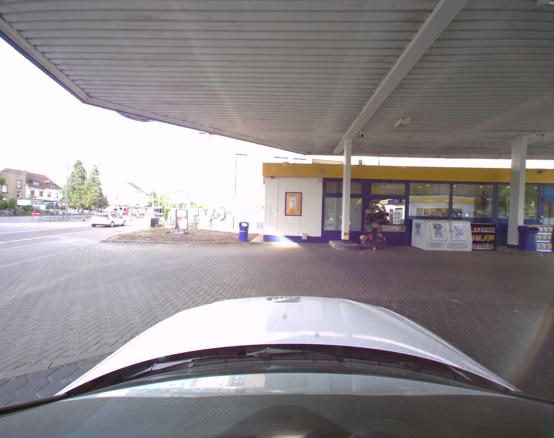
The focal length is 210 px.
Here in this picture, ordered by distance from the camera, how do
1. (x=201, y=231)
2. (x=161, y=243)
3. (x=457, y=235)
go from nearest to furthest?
(x=457, y=235) < (x=161, y=243) < (x=201, y=231)

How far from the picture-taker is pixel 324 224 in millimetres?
9399

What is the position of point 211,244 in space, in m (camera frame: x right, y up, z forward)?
(-3.19, -1.21, 9.51)

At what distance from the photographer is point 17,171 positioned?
196 ft

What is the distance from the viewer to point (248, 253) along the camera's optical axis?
7.39 m

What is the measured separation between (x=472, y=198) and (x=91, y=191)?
85972 mm

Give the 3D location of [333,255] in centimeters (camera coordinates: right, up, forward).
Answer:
(180, -128, 713)

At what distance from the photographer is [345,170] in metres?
8.35

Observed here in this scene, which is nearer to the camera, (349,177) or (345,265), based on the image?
(345,265)

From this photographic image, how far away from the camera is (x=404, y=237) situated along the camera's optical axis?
9225mm

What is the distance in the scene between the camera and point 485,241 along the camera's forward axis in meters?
8.84

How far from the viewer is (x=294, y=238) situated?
30.8 feet

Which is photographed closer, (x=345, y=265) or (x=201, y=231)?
(x=345, y=265)

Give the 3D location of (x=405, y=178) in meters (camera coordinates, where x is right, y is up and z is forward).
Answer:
(5.47, 1.70, 9.10)

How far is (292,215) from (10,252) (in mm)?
11819

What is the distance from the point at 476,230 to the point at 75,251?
1689cm

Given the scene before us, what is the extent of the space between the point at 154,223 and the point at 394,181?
22.7 m

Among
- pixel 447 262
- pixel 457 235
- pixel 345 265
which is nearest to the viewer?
pixel 345 265

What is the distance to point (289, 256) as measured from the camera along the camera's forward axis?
6911mm

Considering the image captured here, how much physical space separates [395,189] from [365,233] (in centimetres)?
510

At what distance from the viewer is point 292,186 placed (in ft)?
30.7

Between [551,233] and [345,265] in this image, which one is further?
[551,233]

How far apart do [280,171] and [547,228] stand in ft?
37.1
